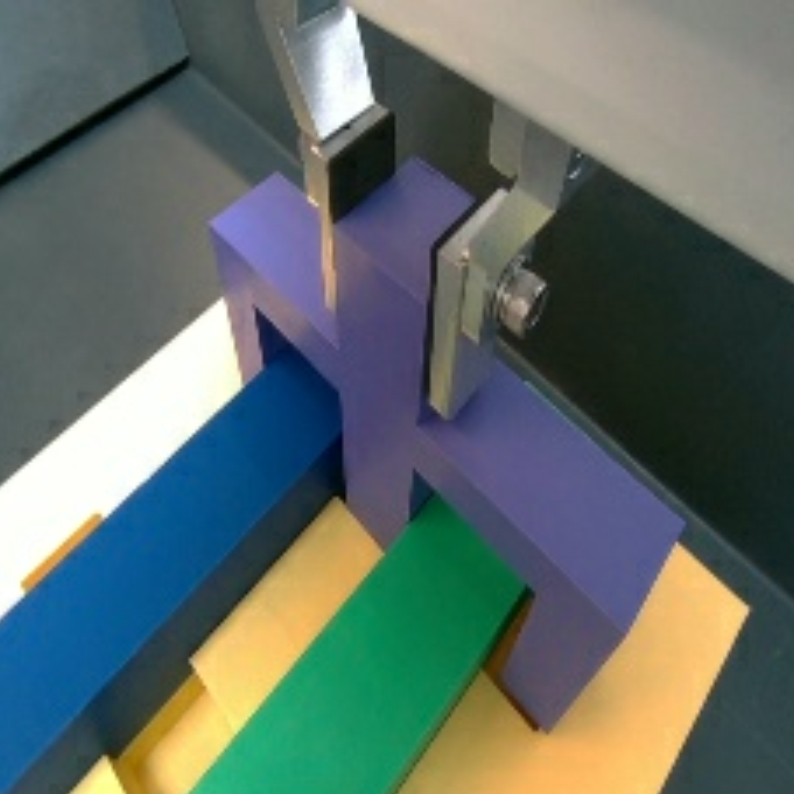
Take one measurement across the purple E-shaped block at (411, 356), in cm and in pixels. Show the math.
True size ≈ 15.6 cm
Edges: (271, 180), (628, 629)
Size in the image = √((628 - 271)² + (629 - 180)²) = 574 px
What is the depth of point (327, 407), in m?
0.200
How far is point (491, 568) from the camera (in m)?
0.174
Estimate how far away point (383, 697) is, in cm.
15.7
